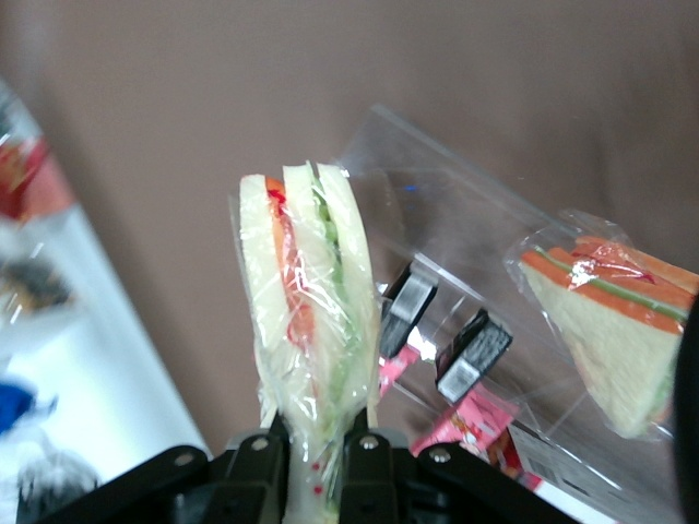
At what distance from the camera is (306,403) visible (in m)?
0.124

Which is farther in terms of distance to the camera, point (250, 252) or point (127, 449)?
point (127, 449)

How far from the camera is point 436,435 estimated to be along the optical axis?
42.9cm

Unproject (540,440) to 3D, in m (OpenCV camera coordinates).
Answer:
(0.198, 0.190, 0.445)

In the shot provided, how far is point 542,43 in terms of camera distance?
399mm

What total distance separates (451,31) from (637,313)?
0.325 metres

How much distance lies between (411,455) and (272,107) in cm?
42.1

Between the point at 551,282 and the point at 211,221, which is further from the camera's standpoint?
the point at 211,221

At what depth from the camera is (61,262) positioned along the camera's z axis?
516 mm

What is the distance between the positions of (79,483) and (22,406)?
0.440 ft

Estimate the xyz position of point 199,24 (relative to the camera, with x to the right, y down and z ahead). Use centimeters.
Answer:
(-16.6, -25.6, 44.7)

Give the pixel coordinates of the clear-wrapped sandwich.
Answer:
(307,317)

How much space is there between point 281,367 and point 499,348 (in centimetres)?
23.8

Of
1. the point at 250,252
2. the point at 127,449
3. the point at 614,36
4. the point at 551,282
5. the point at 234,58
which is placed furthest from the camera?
the point at 127,449

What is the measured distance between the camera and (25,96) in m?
0.498

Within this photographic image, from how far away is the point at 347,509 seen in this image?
7.7 cm

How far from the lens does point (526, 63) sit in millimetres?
404

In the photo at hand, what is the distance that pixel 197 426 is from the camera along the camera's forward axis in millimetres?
557
